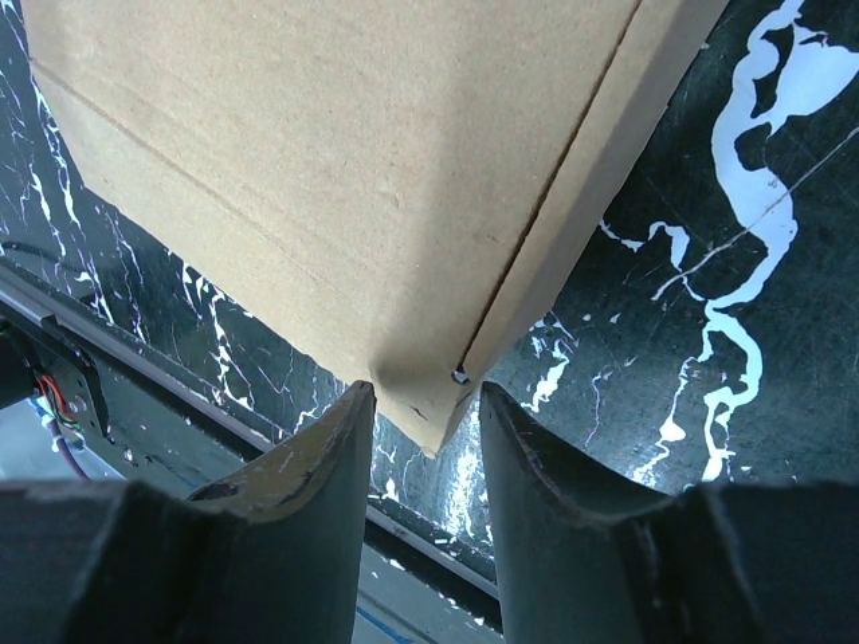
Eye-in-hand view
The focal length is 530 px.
Operator: what sideways move puts the gripper in line with the box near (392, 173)?
Robot: Left by 0.3 inches
Operator: Determine the axial distance between the fingertips and the box.
Robot: ~0.6 inches
